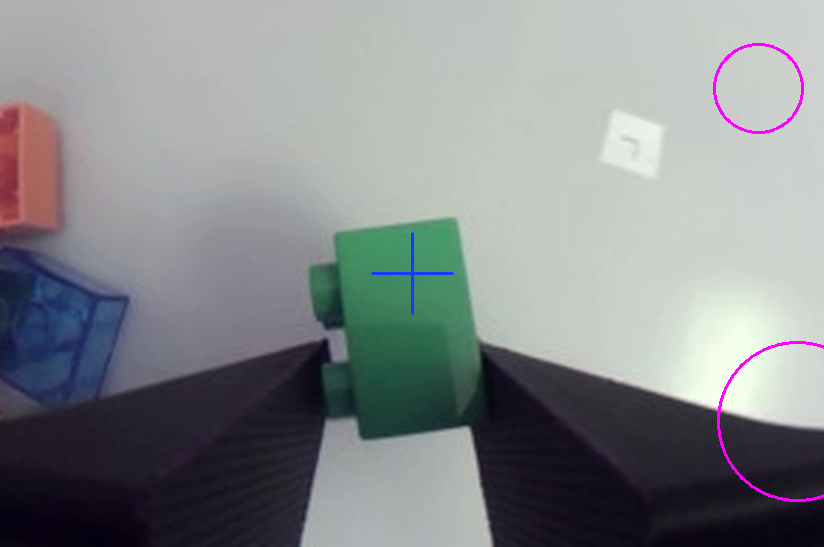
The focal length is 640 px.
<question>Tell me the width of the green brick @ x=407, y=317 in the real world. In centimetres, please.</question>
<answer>2.0 cm.</answer>
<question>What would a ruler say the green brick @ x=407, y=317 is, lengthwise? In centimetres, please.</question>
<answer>3.3 cm.</answer>
